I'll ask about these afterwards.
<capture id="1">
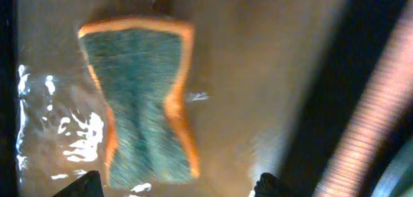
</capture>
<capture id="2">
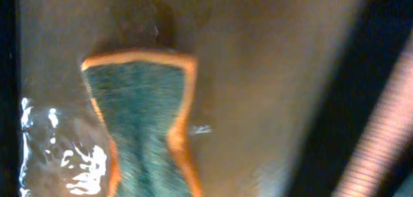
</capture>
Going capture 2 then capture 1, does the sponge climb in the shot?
Yes
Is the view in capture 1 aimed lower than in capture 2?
Yes
